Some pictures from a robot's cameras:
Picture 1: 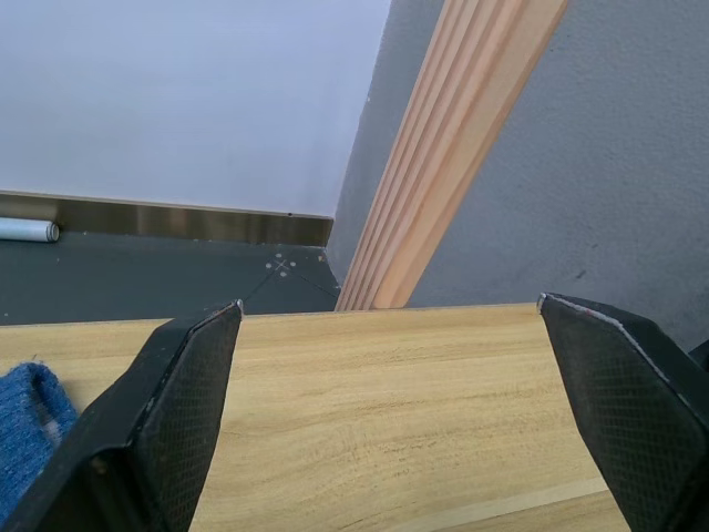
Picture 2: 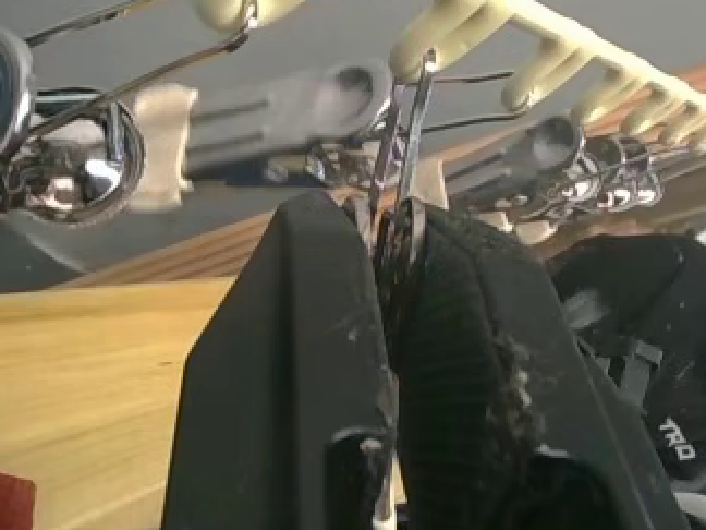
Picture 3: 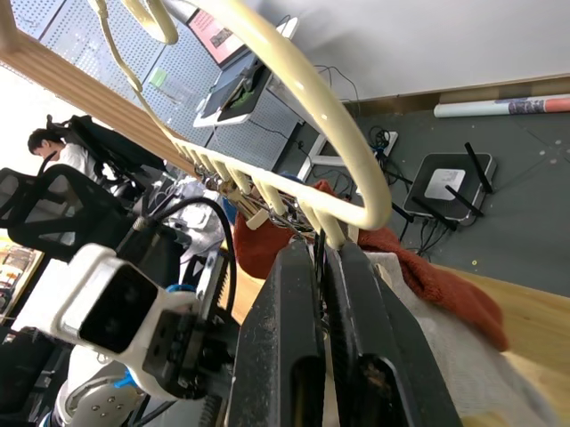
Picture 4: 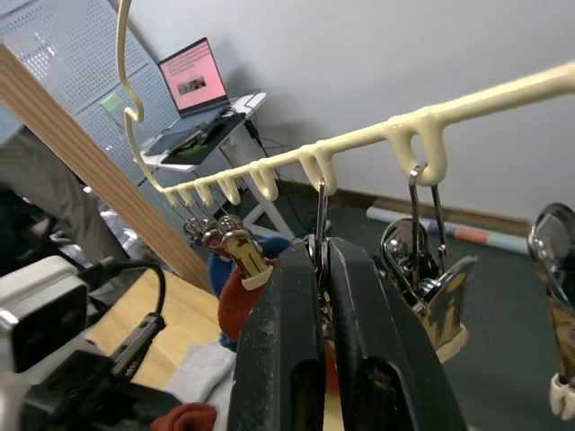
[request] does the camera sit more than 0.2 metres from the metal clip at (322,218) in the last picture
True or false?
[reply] false
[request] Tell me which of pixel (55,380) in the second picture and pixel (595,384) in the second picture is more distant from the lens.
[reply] pixel (55,380) in the second picture
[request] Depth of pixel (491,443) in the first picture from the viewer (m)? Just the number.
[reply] 0.209
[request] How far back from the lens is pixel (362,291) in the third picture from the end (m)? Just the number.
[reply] 0.075
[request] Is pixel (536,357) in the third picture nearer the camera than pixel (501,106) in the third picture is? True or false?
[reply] true
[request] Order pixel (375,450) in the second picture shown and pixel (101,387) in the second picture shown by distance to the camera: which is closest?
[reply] pixel (375,450) in the second picture shown
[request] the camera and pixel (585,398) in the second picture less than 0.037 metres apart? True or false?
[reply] false
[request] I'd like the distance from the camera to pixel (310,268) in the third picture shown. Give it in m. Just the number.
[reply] 0.076
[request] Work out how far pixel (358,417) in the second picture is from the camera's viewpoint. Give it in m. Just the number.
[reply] 0.065
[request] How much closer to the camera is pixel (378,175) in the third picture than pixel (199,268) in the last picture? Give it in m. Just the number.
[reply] 0.548
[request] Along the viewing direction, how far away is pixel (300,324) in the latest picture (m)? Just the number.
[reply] 0.065
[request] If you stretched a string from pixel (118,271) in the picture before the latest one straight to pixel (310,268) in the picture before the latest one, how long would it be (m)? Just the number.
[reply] 0.135
